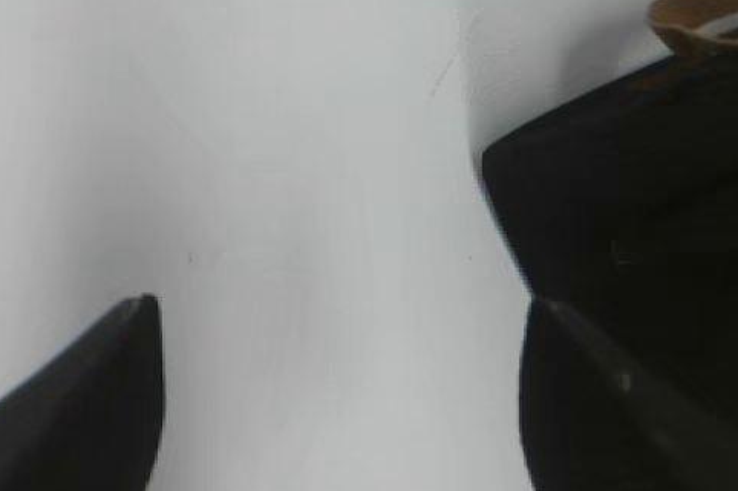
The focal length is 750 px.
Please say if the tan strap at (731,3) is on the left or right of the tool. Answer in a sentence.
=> To bring the tool in line with the tan strap at (731,3), nudge it right.
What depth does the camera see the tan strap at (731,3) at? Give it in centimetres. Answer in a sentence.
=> The tan strap at (731,3) lies at roughly 38.2 cm from the camera.
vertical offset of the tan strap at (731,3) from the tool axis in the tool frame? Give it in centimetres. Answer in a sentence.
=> The up/down move of the end effector in its own frame that lines it up with the tan strap at (731,3) is 0.6 cm up.
